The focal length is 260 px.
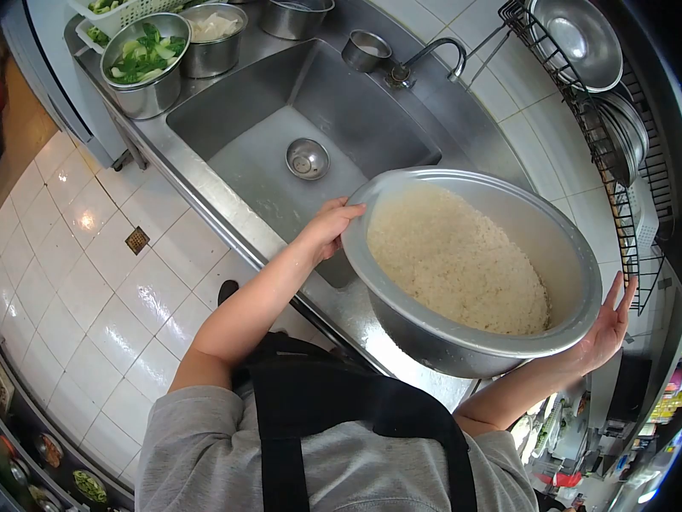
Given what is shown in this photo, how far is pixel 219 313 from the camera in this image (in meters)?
0.29

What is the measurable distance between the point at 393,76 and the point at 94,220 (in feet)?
4.63

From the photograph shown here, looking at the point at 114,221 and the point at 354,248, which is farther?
the point at 114,221

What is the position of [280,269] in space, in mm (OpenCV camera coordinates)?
(-73, 16, 312)

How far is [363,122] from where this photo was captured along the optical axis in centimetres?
75.7

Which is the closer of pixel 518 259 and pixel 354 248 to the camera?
pixel 354 248

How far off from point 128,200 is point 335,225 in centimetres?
121.7

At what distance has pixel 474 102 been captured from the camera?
22.75 inches

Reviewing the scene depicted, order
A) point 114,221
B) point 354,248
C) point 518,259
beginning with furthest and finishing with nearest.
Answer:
point 114,221 > point 518,259 > point 354,248

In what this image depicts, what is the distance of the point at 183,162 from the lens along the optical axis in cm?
38.8

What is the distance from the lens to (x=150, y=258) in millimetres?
992

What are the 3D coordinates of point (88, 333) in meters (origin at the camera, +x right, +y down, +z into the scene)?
(-1.213, 0.363, 0.779)

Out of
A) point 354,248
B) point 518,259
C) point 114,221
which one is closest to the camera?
point 354,248

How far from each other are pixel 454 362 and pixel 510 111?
2.196 feet

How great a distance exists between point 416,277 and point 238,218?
0.31 metres

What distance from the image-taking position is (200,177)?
0.40 metres

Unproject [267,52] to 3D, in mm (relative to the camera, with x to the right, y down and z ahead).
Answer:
(-178, -539, 514)

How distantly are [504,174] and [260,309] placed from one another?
0.76 meters

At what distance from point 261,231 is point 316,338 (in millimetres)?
955

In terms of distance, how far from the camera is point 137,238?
963 mm

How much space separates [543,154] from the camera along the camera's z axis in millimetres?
537

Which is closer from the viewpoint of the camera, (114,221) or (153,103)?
(153,103)

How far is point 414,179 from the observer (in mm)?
483
